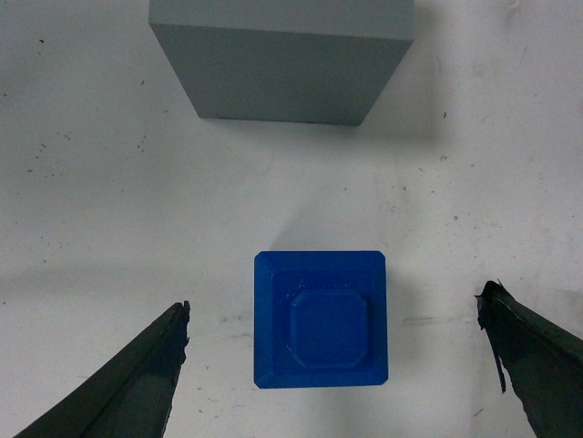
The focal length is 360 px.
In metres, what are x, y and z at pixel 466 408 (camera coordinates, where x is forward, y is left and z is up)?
(0.185, -0.090, -0.095)

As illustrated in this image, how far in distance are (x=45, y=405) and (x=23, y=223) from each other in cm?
9.0

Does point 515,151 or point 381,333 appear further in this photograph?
point 515,151

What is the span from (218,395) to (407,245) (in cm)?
12.3

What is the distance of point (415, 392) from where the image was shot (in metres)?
0.18

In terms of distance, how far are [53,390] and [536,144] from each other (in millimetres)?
284

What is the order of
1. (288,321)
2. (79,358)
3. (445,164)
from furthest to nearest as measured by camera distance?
(445,164), (79,358), (288,321)

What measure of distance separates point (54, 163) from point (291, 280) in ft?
0.50

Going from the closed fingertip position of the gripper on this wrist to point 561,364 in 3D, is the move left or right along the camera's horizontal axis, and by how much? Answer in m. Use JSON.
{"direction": "right", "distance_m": 0.049}

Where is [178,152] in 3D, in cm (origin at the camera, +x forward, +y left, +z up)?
(19.1, 6.0, 3.7)

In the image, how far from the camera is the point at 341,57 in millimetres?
135

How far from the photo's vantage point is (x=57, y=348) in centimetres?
17.7

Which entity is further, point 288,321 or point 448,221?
point 448,221

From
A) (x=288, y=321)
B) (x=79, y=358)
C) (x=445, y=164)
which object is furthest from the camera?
(x=445, y=164)

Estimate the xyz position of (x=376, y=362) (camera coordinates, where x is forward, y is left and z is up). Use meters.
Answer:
(0.114, -0.027, -0.044)

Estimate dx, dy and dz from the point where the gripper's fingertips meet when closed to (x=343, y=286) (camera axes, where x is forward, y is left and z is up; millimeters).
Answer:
(11, -8, 3)

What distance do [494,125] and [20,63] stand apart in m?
0.26

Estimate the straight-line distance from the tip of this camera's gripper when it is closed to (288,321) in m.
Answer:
0.02

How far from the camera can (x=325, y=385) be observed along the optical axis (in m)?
0.11

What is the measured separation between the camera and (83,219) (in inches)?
7.26

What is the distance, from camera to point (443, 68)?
205 millimetres

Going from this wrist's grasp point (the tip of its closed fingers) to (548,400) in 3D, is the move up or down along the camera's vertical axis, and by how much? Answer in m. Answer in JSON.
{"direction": "down", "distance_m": 0.017}

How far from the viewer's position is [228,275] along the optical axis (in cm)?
18.5

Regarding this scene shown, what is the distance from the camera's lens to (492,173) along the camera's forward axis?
199 millimetres

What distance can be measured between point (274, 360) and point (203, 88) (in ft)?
0.39

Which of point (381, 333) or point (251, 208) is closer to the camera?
point (381, 333)

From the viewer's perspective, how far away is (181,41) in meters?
0.13
